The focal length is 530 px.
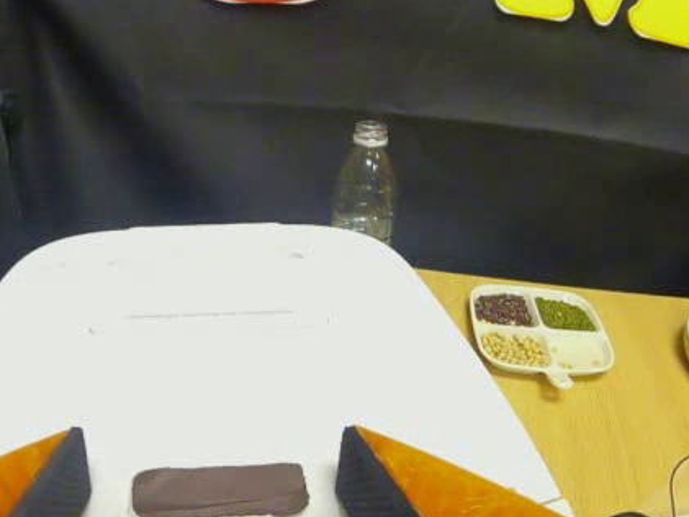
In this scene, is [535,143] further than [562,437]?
Yes

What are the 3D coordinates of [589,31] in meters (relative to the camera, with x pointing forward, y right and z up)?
(0.586, 0.348, 0.327)

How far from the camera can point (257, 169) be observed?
684 millimetres

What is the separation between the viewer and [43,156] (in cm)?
67.1

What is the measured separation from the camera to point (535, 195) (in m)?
0.70

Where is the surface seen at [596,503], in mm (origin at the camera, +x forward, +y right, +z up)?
(324, 202, -208)

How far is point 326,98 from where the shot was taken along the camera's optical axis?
0.64m

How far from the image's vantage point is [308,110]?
64.7 cm

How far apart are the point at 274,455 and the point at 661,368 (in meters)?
0.48

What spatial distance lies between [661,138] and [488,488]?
73.1cm

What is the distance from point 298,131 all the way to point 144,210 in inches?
10.28

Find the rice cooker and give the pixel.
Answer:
(220, 367)

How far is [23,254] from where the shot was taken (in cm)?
73.3

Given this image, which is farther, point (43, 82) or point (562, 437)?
point (43, 82)

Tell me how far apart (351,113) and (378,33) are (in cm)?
12.5

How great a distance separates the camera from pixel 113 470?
6.08 inches

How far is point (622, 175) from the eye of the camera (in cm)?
68.6
